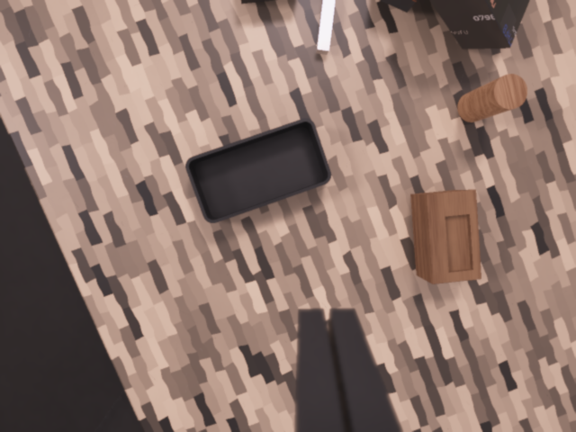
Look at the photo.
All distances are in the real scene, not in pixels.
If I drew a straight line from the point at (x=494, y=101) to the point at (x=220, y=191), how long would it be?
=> roughly 22.4cm
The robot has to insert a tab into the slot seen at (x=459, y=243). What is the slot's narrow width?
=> roughly 2.0cm
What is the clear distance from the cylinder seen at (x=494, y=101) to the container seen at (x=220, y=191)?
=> roughly 12.9cm
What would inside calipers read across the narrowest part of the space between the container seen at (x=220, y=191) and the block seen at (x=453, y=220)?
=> roughly 7.7cm
